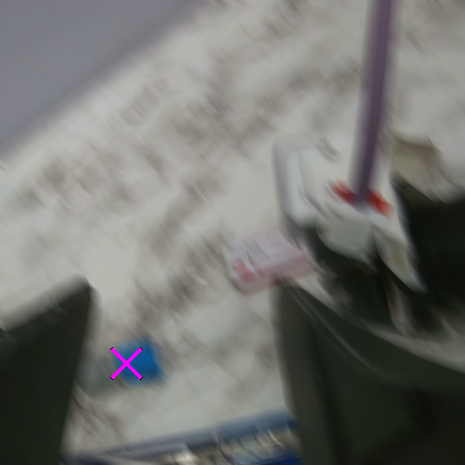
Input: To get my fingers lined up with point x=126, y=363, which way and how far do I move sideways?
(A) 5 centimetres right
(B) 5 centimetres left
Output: B
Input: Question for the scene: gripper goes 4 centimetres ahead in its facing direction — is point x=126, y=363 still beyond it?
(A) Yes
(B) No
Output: A
